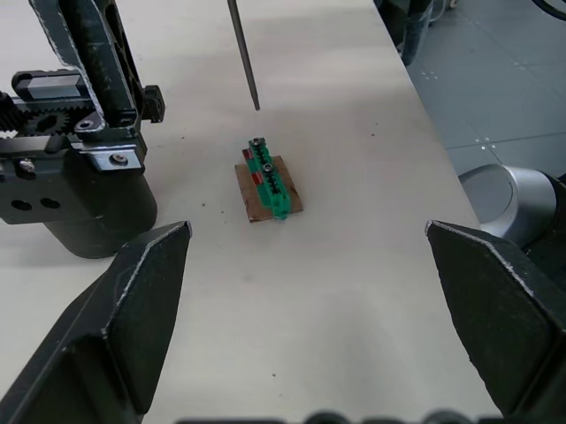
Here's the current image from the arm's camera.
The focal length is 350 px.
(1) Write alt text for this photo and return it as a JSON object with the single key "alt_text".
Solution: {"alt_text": "View from a robot's wrist camera of a pale tabletop with a small green part on a brown base, a black robotic device at the left, and dark gripper fingers in the foreground."}
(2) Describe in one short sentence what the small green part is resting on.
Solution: The green part is on a flat brown piece that sits on the pale tabletop.
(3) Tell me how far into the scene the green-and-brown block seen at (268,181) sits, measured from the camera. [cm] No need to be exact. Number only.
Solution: 17
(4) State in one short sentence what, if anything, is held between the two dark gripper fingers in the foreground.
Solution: The gripper fingers are open and not holding anything.
